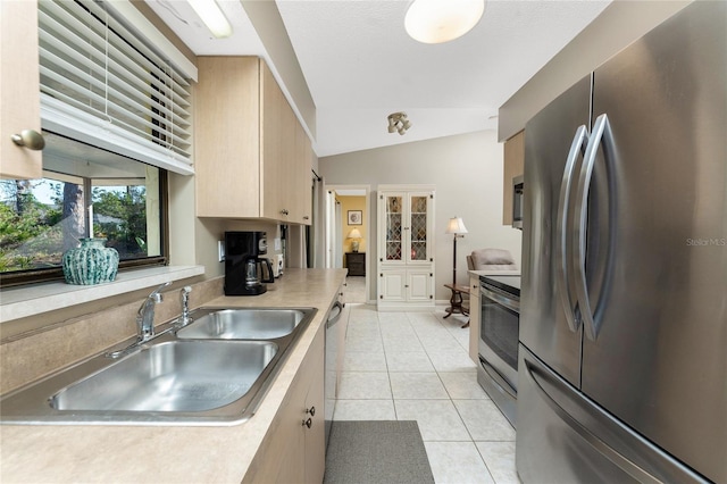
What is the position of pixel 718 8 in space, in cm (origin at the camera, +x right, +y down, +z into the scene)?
(76, -50, 59)

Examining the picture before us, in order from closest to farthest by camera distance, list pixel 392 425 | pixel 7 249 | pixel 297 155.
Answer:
pixel 7 249 → pixel 392 425 → pixel 297 155

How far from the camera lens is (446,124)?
154 inches

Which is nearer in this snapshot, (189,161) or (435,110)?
(189,161)

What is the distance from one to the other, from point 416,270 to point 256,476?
13.5ft

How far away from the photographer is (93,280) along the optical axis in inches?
33.9

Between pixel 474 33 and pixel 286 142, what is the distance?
4.26ft

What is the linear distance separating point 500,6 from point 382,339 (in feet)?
10.2

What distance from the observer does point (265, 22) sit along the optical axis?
1280 millimetres

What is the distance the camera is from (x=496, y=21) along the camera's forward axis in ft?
4.97

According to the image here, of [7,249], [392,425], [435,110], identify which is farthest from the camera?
[435,110]

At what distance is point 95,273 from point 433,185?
4188 millimetres

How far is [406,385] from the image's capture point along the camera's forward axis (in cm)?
227

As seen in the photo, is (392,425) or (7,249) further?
(392,425)

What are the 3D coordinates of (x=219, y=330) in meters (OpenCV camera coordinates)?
(-0.67, 0.41, 1.29)

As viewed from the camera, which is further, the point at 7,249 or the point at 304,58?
the point at 304,58

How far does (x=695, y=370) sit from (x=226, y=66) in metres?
1.95

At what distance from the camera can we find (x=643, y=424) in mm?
725

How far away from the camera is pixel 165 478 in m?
0.42

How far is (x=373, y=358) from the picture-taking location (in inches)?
109

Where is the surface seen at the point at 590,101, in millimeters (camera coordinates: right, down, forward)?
(744, -460, 903)

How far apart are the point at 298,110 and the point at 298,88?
5.8 inches

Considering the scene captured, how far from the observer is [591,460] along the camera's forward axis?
2.89 feet
